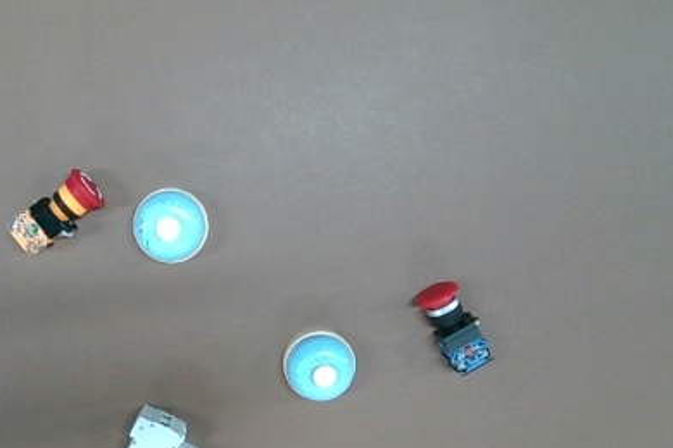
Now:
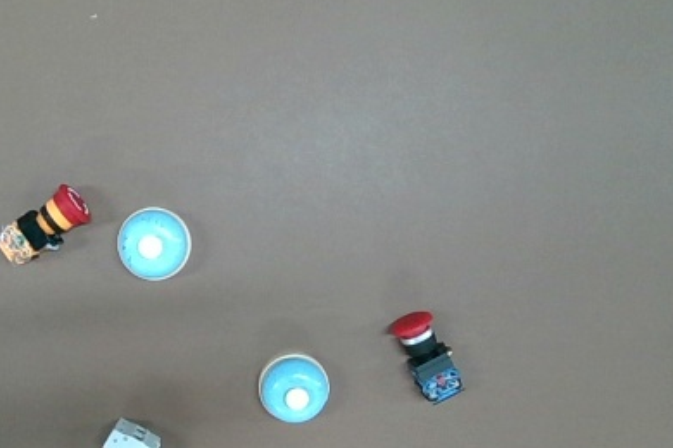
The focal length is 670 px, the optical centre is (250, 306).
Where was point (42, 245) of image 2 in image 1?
[56, 232]
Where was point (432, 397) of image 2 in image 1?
[460, 368]
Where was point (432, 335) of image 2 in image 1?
[458, 305]
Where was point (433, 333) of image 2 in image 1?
[460, 303]
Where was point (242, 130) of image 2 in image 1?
[255, 104]
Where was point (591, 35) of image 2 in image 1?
out of view
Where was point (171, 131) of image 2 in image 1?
[183, 109]
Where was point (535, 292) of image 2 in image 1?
[561, 256]
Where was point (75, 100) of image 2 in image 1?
[82, 81]
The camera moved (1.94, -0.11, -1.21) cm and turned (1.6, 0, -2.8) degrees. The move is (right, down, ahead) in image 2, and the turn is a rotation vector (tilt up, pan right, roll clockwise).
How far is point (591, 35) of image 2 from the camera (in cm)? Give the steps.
Match in image 1: out of view, so can't triangulate
Estimated depth ≈ 57.8 cm
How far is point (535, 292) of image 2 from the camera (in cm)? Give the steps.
Match in image 1: (561, 256)
Lens distortion: small
Without the rotation = (561, 256) rotated by (-1.6, 0, 2.8) degrees = (562, 290)
Parallax in x = 562 - 535 = 27 px
Pixels from centre = 562 - 250 = 312 px
Depth = (focal length * move right - pixels from centre * move ahead) / parallax = (670 * 1.94 - 312 * (-1.21)) / 27 = (1299.8 - (-377.52)) / 27 = 1677.32 / 27 = 62.1 cm
